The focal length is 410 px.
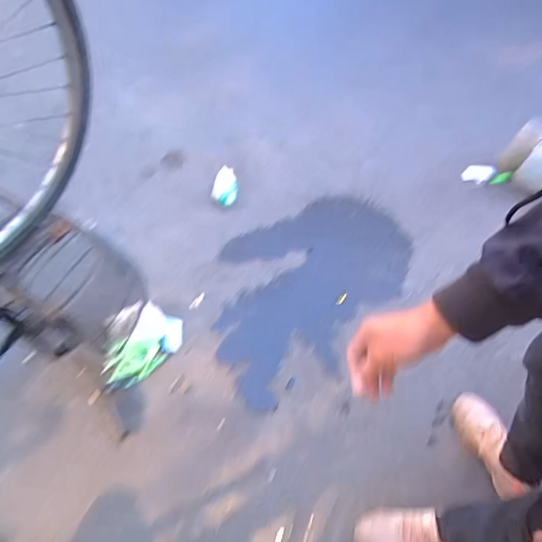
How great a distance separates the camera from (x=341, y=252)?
139.5 centimetres

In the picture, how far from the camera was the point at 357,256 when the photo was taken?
1.390m

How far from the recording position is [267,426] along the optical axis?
3.631 feet

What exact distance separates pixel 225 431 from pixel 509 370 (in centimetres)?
80.0

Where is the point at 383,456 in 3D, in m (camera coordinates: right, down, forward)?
(0.301, 0.495, 1.092)

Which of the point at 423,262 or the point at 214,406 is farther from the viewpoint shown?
the point at 423,262

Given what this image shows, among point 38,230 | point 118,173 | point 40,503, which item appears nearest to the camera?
point 38,230

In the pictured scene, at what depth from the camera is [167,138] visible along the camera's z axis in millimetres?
1786

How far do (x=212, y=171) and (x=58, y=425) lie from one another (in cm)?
122.7

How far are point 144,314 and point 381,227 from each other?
2.897 ft

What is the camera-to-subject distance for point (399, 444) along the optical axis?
3.658 ft

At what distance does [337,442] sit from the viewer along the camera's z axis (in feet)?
3.631

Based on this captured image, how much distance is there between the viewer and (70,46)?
642 millimetres

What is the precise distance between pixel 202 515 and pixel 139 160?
1.248 meters

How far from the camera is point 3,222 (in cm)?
74.0

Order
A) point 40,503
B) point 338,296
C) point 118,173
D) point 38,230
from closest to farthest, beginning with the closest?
point 38,230, point 40,503, point 338,296, point 118,173

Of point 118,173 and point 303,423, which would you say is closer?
point 303,423

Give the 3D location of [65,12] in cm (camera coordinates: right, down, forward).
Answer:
(-30.3, -38.2, 60.6)

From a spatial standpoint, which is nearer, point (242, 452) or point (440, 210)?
point (242, 452)

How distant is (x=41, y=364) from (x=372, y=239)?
1.094 m

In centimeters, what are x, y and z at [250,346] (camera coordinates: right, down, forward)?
(-6.1, 22.2, 120.9)

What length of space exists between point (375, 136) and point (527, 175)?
686 millimetres

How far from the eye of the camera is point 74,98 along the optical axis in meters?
0.697
